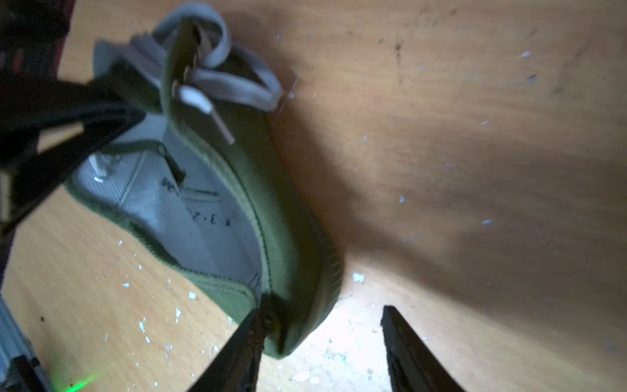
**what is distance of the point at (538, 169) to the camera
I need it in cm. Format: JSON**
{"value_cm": 11.6}

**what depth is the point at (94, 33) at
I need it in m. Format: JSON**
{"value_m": 0.316}

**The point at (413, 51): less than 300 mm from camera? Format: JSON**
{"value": true}

